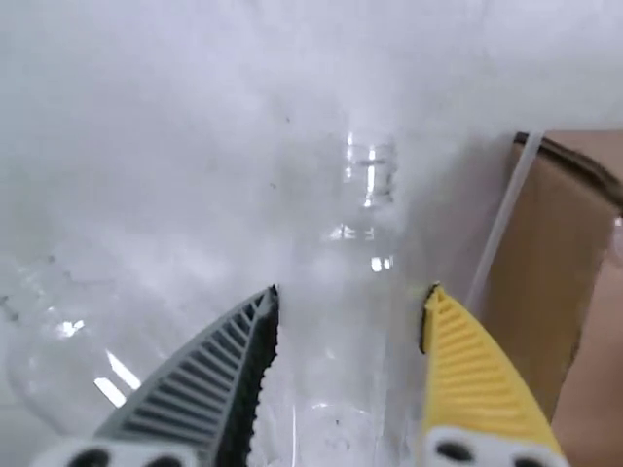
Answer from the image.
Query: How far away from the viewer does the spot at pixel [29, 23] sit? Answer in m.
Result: 0.109
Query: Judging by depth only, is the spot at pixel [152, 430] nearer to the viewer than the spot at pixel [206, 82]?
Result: yep
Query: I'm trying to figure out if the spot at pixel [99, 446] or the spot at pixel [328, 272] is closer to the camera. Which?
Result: spot at pixel [99, 446]
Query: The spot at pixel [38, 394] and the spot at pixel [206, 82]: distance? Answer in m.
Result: 0.130
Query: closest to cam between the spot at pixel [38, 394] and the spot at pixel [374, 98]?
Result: spot at pixel [374, 98]
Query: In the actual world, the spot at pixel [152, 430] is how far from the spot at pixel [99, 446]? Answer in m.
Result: 0.010
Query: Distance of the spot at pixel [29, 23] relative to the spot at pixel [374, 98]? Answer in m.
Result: 0.089
